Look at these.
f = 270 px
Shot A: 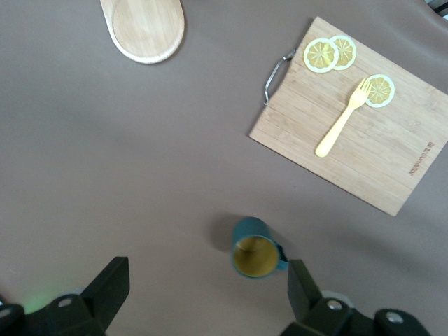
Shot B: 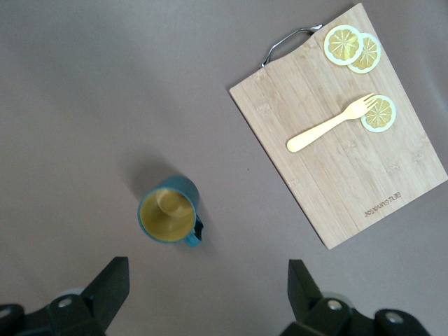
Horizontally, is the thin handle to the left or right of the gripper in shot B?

right

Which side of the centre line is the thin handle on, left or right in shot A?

right

